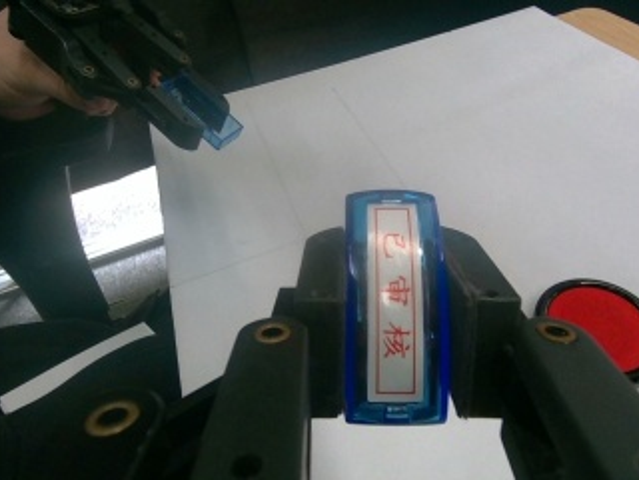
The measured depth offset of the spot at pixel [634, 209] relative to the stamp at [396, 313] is twenty-two centimetres.
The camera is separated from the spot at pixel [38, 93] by twenty-nine centimetres.
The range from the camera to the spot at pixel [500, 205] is thirty-three centimetres.
